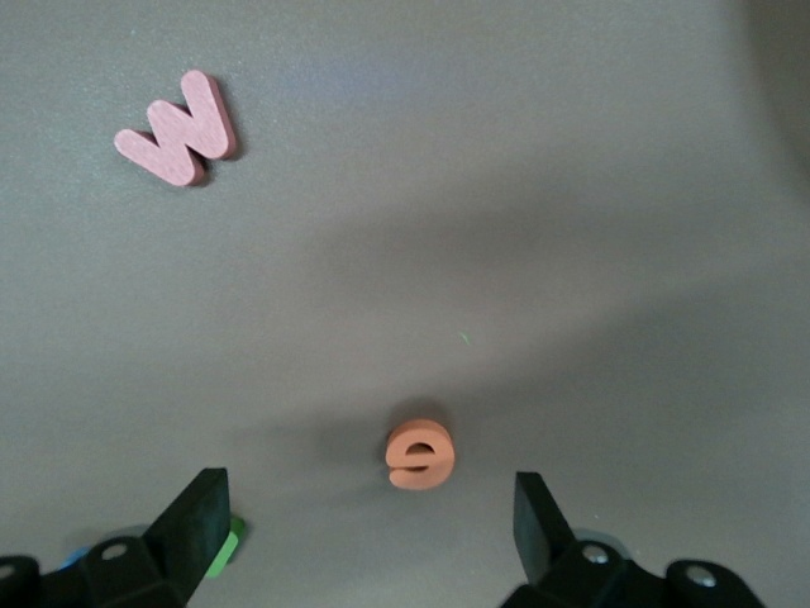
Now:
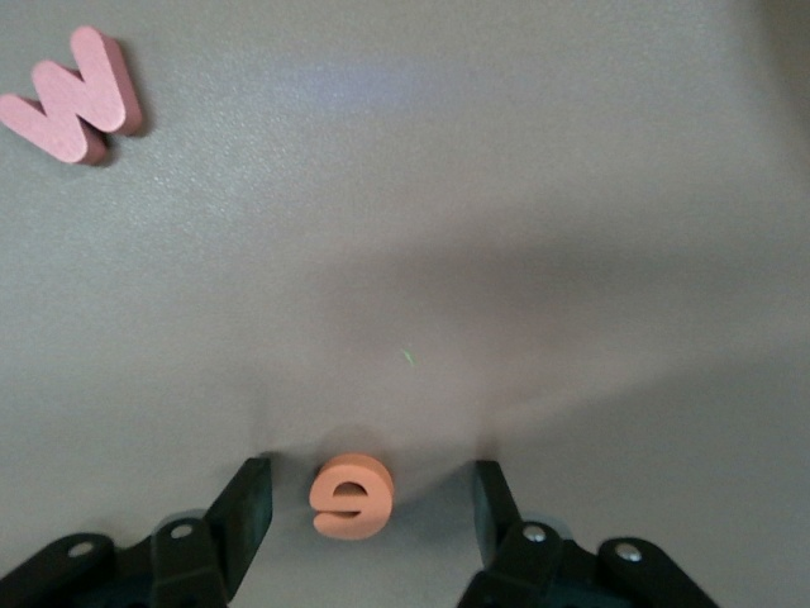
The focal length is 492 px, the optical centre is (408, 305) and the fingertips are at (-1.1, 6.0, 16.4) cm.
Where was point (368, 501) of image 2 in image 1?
[434, 457]
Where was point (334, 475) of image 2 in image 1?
[406, 438]
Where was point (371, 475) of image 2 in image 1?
[436, 436]
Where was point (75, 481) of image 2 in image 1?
[178, 456]
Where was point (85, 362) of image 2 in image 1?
[186, 354]
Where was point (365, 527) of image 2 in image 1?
[433, 478]
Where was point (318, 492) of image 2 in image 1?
[393, 452]
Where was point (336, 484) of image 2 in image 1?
[407, 445]
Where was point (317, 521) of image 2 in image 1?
[392, 476]
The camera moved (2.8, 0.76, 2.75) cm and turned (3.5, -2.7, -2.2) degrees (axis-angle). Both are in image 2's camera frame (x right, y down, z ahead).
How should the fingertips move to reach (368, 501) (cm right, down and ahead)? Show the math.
Same point in image 1: (434, 457)
Lens distortion: small
Without the rotation = (434, 457) rotated by (-3.5, 2.7, 2.2) degrees = (452, 493)
Shift in x = 452 − 368 = 84 px
Pixels from centre = 452 − 408 = 44 px
Depth = (focal length × move right − pixels from centre × move ahead) / shift = (492 × 2.8 − 44 × 2.75) / 84 = (1377.6 − 121) / 84 = 1256.6 / 84 = 15.0 cm
Right of the camera = (x − centre x) × depth / focal length = (368 − 408) × 15.0 / 492 = -1.2 cm
Down from the camera = (y − centre y) × depth / focal length = (501 − 305) × 15.0 / 492 = 6.0 cm
From the fingertips = (right, down, depth) − fingertips = (-1.2, 6.0, 15.0) − (-1.1, 6.0, 16.4) = (-0.1, 0.0, -1.4) cm
If I closed now, would that point be between the fingertips? yes
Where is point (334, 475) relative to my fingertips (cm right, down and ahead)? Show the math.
Same point in image 1: (406, 438)
Lens distortion: small
Without the rotation = (406, 438) rotated by (-3.5, 2.7, 2.2) degrees = (424, 471)
Shift in x = 424 − 334 = 90 px
Pixels from centre = 424 − 408 = 16 px
Depth = (focal length × move right − pixels from centre × move ahead) / shift = (492 × 2.8 − 16 × 2.75) / 90 = (1377.6 − 44) / 90 = 1333.6 / 90 = 14.8 cm
Right of the camera = (x − centre x) × depth / focal length = (334 − 408) × 14.8 / 492 = -2.2 cm
Down from the camera = (y − centre y) × depth / focal length = (475 − 305) × 14.8 / 492 = 5.1 cm
From the fingertips = (right, down, depth) − fingertips = (-2.2, 5.1, 14.8) − (-1.1, 6.0, 16.4) = (-1.1, -0.9, -1.6) cm
If I closed now, would that point be between the fingertips? yes
